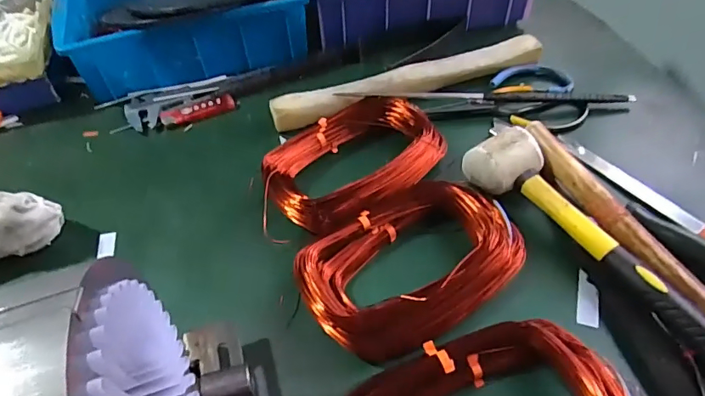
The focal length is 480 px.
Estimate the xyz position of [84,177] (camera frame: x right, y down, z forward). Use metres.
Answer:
(-0.288, -0.022, 0.513)

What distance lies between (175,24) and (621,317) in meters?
0.541

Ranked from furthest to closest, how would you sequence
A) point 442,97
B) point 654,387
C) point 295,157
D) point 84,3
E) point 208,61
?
point 84,3 > point 208,61 > point 442,97 > point 295,157 > point 654,387

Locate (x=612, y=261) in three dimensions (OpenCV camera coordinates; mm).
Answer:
(206, 50, 377)

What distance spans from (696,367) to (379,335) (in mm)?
225

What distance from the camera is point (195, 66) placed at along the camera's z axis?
0.589 m

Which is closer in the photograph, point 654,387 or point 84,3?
point 654,387

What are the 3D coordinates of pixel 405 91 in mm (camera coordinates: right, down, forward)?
(61, -122, 545)

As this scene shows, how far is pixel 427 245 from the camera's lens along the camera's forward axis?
16.92 inches

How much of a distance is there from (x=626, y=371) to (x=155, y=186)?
1.501ft

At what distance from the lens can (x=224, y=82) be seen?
590 millimetres

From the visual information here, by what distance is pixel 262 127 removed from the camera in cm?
55.6

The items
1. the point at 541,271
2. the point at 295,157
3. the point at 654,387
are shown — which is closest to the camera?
the point at 654,387

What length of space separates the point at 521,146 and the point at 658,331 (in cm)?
18.1

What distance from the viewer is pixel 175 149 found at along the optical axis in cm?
53.6

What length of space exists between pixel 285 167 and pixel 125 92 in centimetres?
26.6

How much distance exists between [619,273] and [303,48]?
44.5 cm

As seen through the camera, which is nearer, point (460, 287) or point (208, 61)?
point (460, 287)

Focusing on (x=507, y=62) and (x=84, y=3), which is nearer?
(x=507, y=62)

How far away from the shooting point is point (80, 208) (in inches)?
18.88

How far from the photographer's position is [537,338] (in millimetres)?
331

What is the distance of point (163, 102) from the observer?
57.7 centimetres

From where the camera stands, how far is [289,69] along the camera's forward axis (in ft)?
1.939
